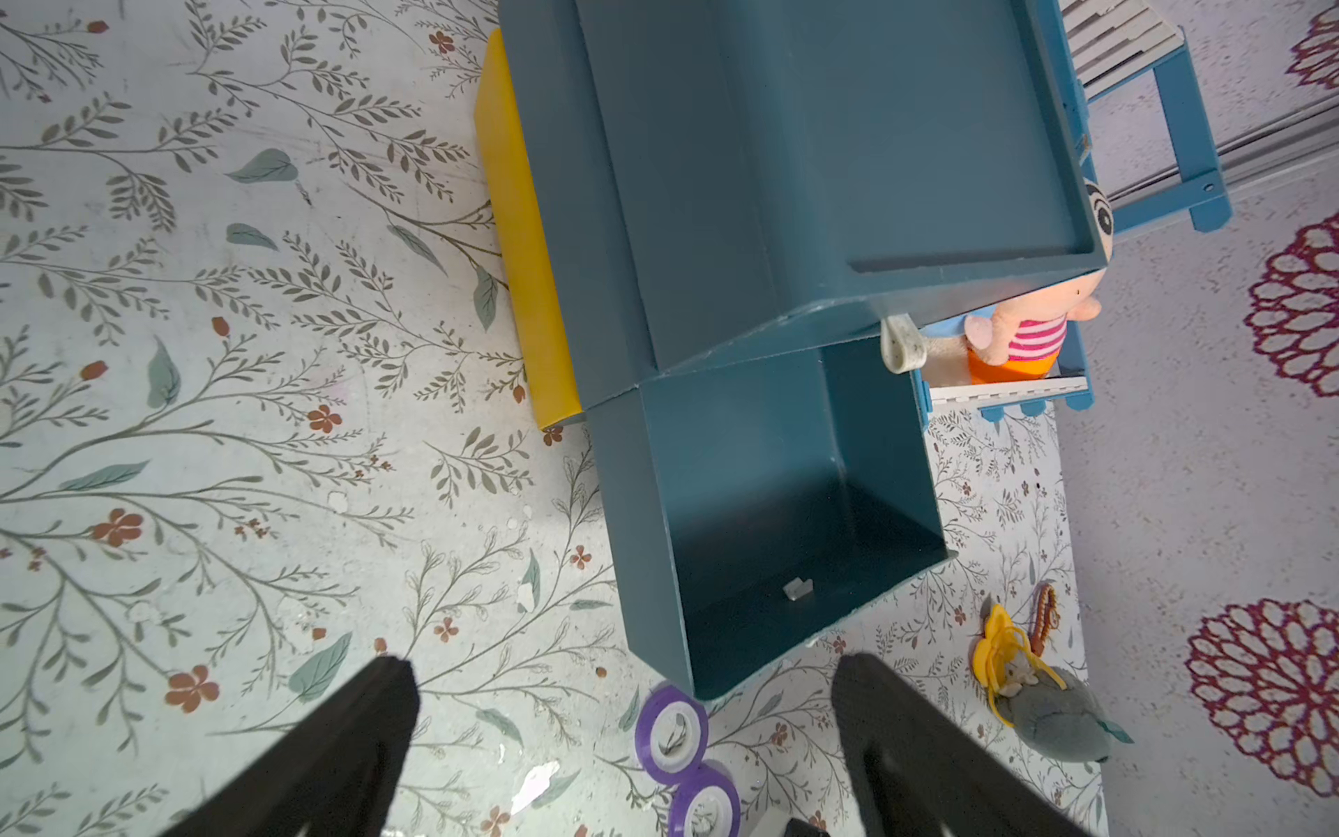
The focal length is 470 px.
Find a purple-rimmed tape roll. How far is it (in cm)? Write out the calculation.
Position in the image: (671, 719)
Edges: (638, 715), (702, 759)
Apparent span = √((702 - 638)² + (759 - 715)²) = 78 px
True span ≈ 5.4 cm
Depth = focal length · true span / apparent span = 470 · 5.4 / 78 = 32.5 cm
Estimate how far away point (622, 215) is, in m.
0.177
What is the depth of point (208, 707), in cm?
21.3
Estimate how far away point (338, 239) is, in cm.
26.6
